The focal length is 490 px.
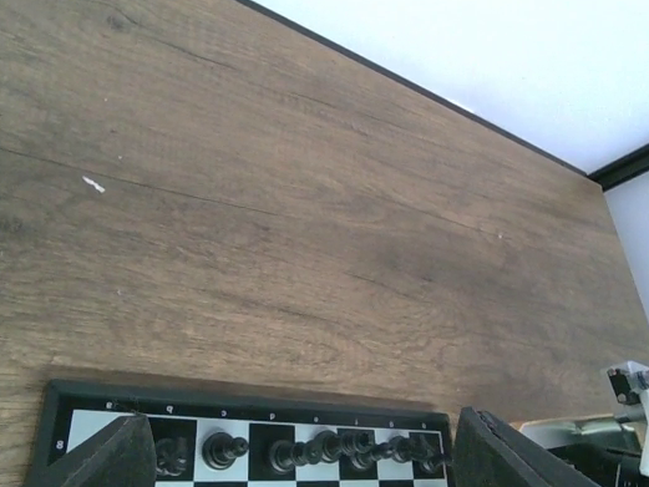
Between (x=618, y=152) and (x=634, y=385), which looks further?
(x=618, y=152)

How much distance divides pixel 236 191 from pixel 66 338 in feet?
0.53

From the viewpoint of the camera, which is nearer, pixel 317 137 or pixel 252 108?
pixel 252 108

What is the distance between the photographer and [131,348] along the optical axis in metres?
0.27

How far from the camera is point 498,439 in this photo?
0.08m

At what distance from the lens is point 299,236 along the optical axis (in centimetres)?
38.4

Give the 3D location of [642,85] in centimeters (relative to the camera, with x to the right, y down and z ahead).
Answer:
(41.7, -20.7, 66.3)

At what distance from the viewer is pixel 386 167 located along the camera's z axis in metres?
0.49

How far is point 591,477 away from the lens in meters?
0.32

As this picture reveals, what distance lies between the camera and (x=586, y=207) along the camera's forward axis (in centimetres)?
72.7

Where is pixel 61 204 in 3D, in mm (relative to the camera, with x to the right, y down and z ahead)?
(-158, -23, 285)

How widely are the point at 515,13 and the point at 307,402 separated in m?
0.47

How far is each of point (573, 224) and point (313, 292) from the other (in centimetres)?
47.1

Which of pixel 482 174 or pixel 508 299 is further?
pixel 482 174

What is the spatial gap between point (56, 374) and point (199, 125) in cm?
20.9

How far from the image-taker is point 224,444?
0.829 feet

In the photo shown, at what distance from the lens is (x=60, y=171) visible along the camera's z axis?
293 millimetres

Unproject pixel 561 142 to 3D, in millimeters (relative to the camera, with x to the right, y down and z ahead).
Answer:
(359, -153, 760)

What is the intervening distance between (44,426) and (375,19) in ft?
1.61

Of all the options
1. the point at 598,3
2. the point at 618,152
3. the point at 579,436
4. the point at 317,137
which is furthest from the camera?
the point at 618,152

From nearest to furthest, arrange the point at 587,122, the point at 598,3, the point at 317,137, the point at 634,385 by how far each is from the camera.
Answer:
the point at 634,385
the point at 317,137
the point at 598,3
the point at 587,122

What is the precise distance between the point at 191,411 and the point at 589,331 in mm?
504

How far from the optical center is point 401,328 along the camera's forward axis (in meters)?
0.41
